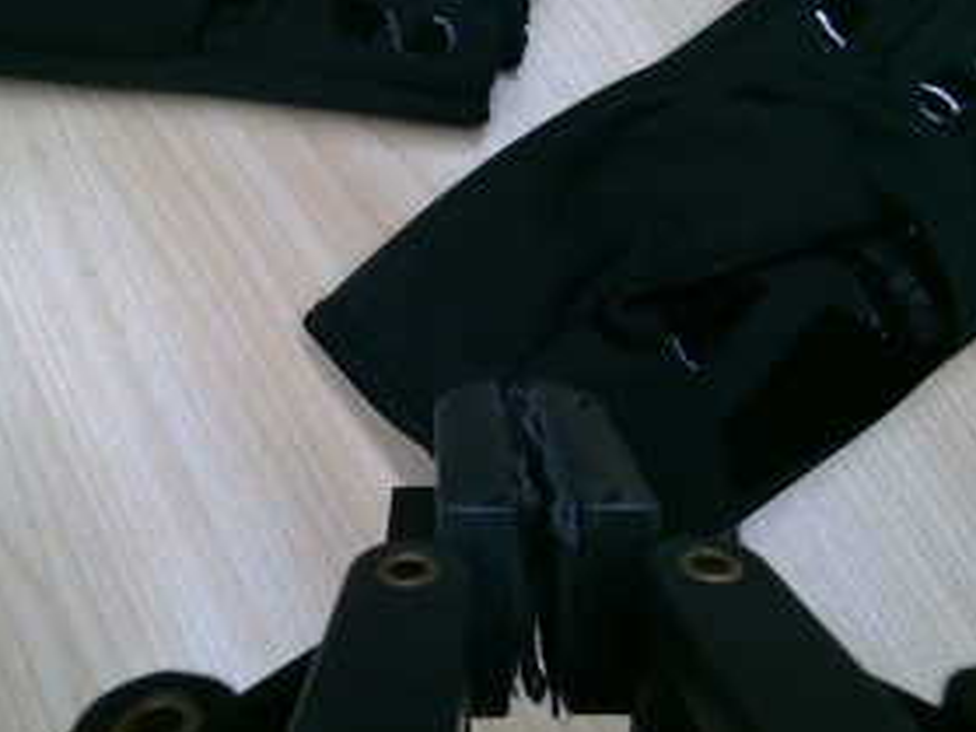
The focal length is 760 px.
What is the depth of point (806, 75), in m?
0.179
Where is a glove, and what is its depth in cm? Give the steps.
Pixel: (732, 250)
Edge pixels: (669, 56), (916, 382)
Apparent size = √((916 − 669)² + (382 − 56)²) = 409 px
Actual size ≈ 9.6 cm
Depth = focal length × actual size / apparent size = 760 × 9.6 / 409 = 17.8 cm
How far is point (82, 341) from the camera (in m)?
0.173
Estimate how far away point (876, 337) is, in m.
0.166
